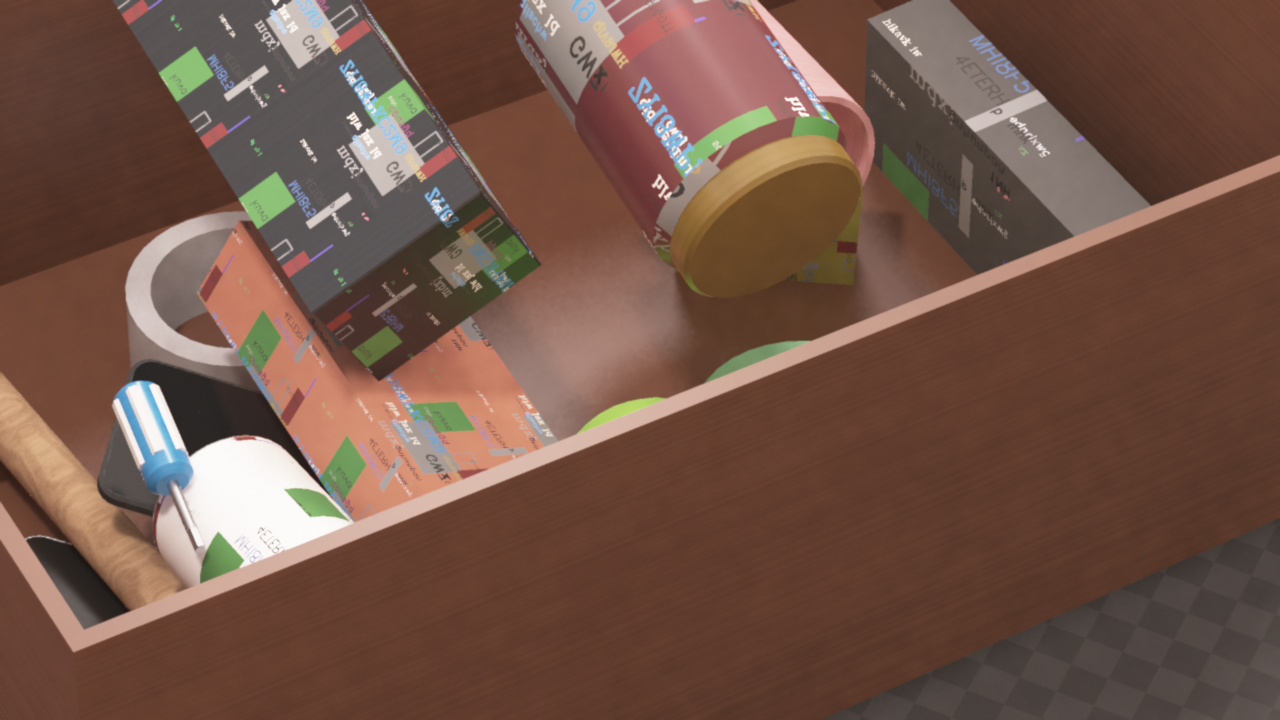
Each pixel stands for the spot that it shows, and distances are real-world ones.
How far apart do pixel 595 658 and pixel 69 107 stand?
39.4cm

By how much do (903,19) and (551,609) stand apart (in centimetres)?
44.4

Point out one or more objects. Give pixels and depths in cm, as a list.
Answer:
- jar (699, 132): 159.8 cm

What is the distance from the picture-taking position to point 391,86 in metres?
1.624

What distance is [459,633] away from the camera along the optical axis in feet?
5.000

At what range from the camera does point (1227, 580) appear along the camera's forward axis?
5.765 ft

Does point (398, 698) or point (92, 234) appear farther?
point (92, 234)

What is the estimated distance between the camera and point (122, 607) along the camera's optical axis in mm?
1707

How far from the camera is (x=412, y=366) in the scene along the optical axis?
1.679 meters

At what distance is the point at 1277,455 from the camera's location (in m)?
1.750

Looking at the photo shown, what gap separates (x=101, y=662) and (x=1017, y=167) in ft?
1.823

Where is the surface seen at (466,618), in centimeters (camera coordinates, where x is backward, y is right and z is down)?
(-152.0, -6.4, 9.6)

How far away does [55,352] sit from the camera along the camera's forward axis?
5.984 feet

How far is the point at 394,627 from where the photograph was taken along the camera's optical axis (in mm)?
1501

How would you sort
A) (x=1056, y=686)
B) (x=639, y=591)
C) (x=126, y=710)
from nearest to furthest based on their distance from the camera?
1. (x=126, y=710)
2. (x=639, y=591)
3. (x=1056, y=686)

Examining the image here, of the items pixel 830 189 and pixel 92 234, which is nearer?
pixel 830 189

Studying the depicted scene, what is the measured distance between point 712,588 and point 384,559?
6.70 inches

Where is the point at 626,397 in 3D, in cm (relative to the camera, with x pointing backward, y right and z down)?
(-181.7, -0.6, 1.7)
